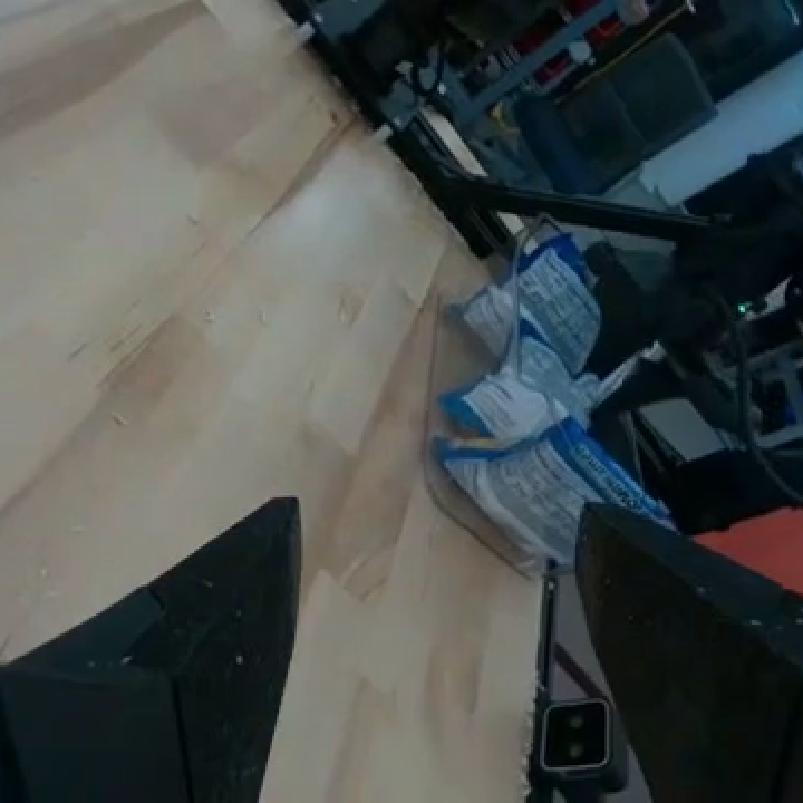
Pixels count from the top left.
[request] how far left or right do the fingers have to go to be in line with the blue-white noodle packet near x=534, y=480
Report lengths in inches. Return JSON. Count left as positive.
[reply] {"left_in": -3.6}
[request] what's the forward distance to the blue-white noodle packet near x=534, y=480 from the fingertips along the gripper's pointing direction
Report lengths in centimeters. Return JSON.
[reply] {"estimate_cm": 33.1}
